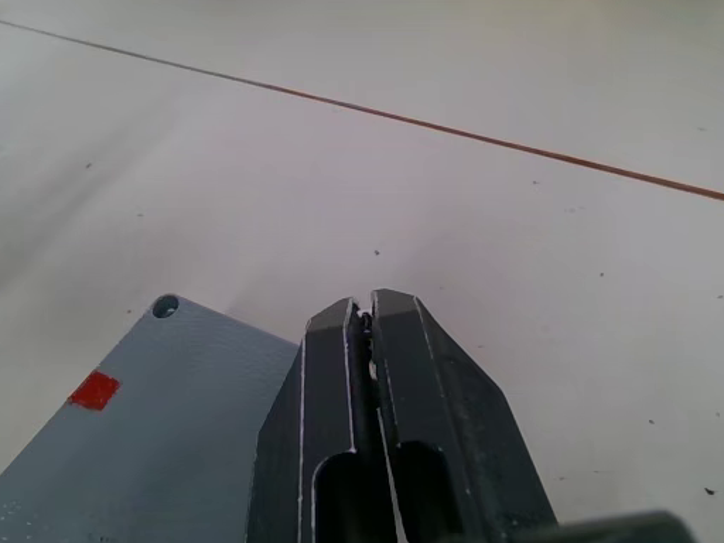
Query: camera to point [349, 441] longer than camera to point [6, 290]?
Result: No
Query: How far off is point [115, 36] from whoever took this picture?
Result: 0.369 m
Query: Not the pixel distance, the real one: how far is point [6, 290] from point [115, 36]?
Result: 0.230 m
Query: Work out how far point [191, 226] is from the camera's viewpoint.
Result: 0.234 m
